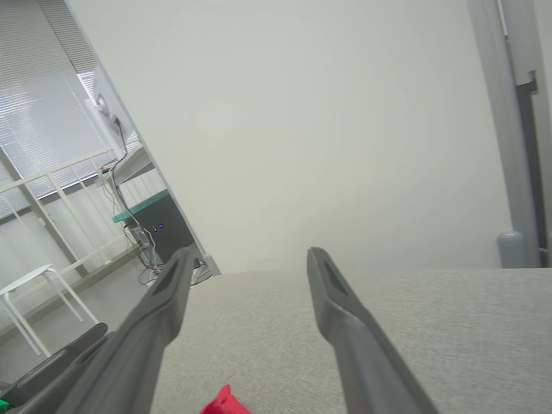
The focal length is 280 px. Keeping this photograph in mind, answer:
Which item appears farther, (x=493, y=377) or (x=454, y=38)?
(x=454, y=38)

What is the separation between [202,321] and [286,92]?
21.32 inches

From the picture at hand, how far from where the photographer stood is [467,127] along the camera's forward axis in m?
0.54

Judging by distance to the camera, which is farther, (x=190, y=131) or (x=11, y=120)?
(x=11, y=120)

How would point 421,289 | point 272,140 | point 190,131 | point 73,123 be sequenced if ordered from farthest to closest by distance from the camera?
point 73,123, point 190,131, point 272,140, point 421,289

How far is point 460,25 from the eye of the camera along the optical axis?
486 mm

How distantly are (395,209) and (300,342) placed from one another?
460 millimetres

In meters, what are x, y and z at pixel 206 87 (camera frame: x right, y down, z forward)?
(-0.203, -0.342, 0.819)

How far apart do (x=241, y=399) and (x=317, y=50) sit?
63.4 centimetres

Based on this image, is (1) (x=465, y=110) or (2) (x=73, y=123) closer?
(1) (x=465, y=110)

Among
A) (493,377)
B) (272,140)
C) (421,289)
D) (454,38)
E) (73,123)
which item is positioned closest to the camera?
(493,377)

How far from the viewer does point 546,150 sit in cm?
48.9

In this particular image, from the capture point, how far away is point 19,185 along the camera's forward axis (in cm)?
218.2

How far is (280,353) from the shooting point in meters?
0.29

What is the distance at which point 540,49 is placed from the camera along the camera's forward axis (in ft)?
1.46

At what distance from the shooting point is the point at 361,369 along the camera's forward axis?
0.07 metres

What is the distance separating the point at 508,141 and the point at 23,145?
3.13 meters

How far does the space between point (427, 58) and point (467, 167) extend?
0.21 meters

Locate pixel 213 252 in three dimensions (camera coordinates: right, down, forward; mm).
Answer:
(-271, 194, 1173)

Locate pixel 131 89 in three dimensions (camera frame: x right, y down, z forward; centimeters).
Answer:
(-53.0, -43.0, 101.1)

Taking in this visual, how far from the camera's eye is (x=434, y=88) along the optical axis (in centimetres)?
53.8

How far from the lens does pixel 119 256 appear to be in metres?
2.60

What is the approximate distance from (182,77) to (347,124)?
0.52 metres
